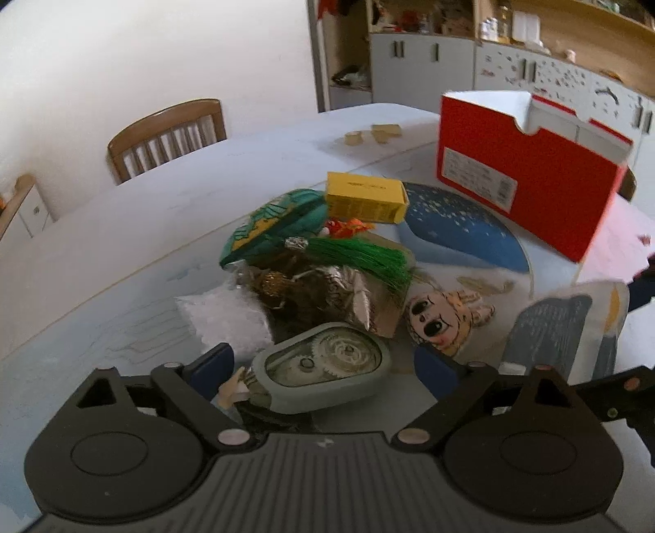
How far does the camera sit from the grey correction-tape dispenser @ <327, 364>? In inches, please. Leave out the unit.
5.8
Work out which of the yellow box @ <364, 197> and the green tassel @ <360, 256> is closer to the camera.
green tassel
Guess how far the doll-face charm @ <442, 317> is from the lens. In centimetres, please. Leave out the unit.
17.1
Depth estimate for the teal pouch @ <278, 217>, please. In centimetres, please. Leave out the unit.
18.8
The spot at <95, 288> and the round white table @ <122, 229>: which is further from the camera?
round white table @ <122, 229>
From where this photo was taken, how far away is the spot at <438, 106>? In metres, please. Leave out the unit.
2.004
